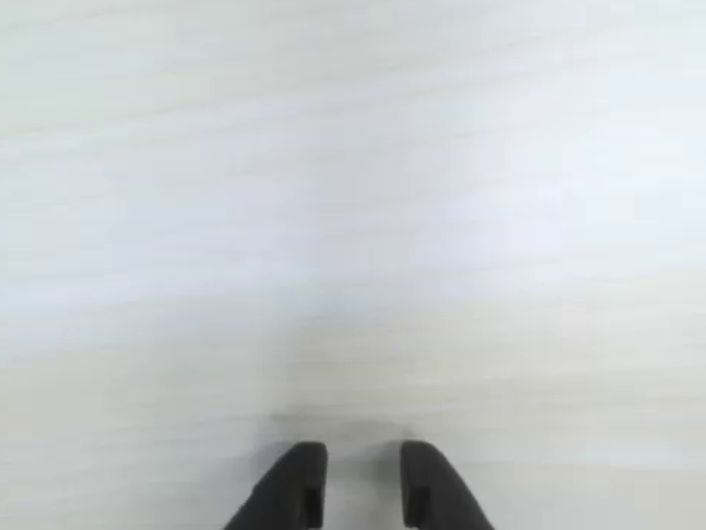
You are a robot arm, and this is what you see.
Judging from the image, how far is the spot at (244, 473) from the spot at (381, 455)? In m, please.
About 0.034 m.
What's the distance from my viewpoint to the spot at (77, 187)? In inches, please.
About 5.0 in.
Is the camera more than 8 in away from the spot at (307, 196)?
No.
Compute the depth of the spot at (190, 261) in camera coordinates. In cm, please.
About 12.5 cm.
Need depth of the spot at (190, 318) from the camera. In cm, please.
About 12.4 cm.
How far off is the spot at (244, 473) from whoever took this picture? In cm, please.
About 12.3 cm.
